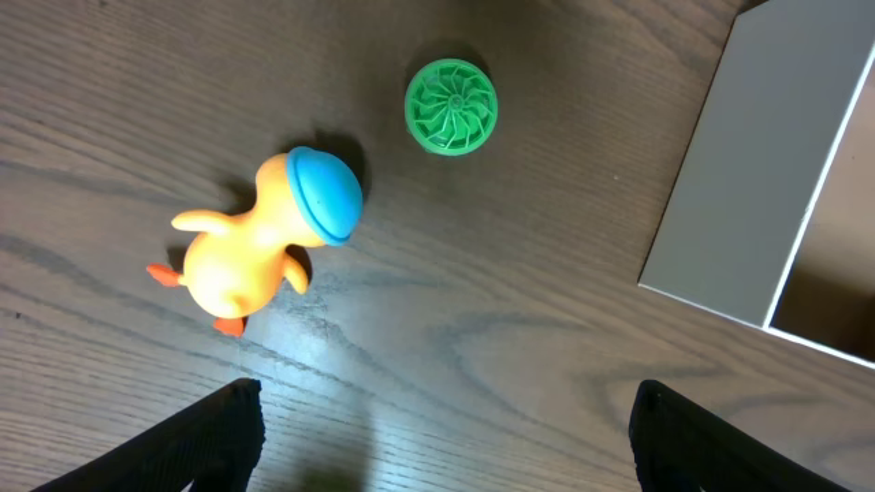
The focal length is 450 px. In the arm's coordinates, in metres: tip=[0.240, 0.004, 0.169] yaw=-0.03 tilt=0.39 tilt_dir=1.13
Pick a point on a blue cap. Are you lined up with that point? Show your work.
Blue cap: pixel (327, 196)
Going straight down, the gripper lands at: (390, 272)
Error right in the image ≈ -0.033 m
Error up in the image ≈ 0.045 m
Image right, in the arm's axes = (cos(yaw), sin(yaw)) = (cos(-0.03), sin(-0.03)) = (1.000, -0.030)
Image up, in the arm's axes = (-sin(yaw), cos(yaw)) = (0.030, 1.000)
Move = error right × image right + error up × image up = -0.033 × (1.000, -0.030) + 0.045 × (0.030, 1.000) = (-0.032, 0.046) m
Target = tip + move = (0.240, 0.004) + (-0.032, 0.046) = (0.208, 0.050) m
Distance to move = √((-0.032)² + 0.046²) = 0.056 m
Lined up (within 0.02 m)? 0.056 ≥ 0.02, so no
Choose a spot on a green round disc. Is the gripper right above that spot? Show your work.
Green round disc: pixel (451, 105)
Going straight down, the gripper lands at: (390, 272)
Error right in the image ≈ 0.031 m
Error up in the image ≈ 0.094 m
Image right, in the arm's axes = (cos(yaw), sin(yaw)) = (cos(-0.03), sin(-0.03)) = (1.000, -0.030)
Image up, in the arm's axes = (-sin(yaw), cos(yaw)) = (0.030, 1.000)
Move = error right × image right + error up × image up = 0.031 × (1.000, -0.030) + 0.094 × (0.030, 1.000) = (0.034, 0.093) m
Target = tip + move = (0.240, 0.004) + (0.034, 0.093) = (0.274, 0.097) m
Distance to move = √(0.034² + 0.093²) = 0.099 m
Lined up (within 0.02 m)? 0.099 ≥ 0.02, so no
